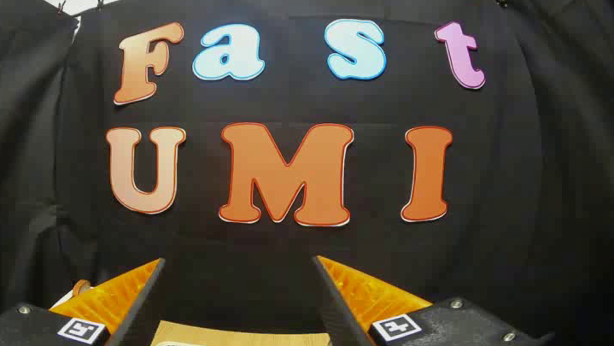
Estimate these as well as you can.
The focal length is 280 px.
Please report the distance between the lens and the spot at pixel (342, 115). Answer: 746 mm
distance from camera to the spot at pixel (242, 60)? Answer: 741 mm
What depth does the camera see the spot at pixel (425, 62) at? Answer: 746 mm
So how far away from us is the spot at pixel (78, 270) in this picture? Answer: 682 mm
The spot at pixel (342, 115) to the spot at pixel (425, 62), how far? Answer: 342 mm
